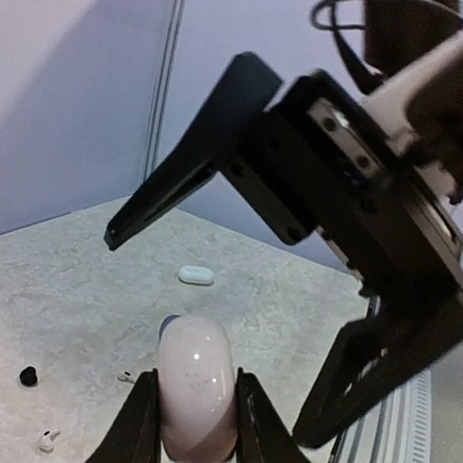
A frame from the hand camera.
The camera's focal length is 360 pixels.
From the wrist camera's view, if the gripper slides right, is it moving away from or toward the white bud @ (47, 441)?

away from

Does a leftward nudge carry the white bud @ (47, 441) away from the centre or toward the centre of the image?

away from the centre

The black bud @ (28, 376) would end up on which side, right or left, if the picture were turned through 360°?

left

